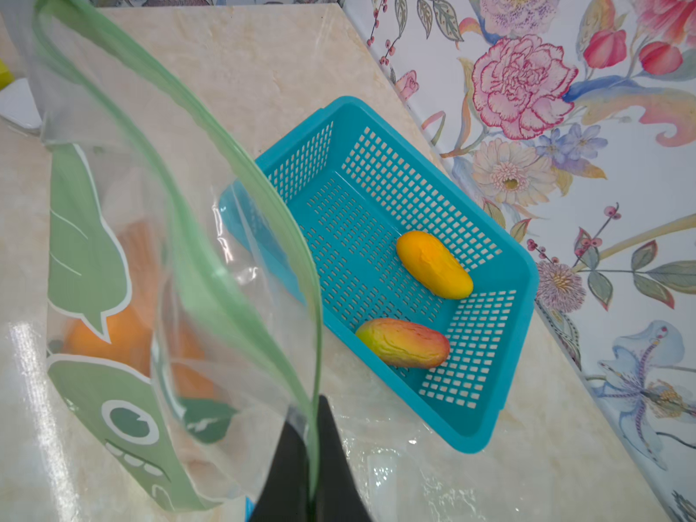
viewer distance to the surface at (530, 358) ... 0.51 m
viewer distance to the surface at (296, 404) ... 0.08 m
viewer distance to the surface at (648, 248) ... 0.44 m
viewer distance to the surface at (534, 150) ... 0.49 m
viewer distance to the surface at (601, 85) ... 0.41 m
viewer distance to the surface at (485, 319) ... 0.41 m
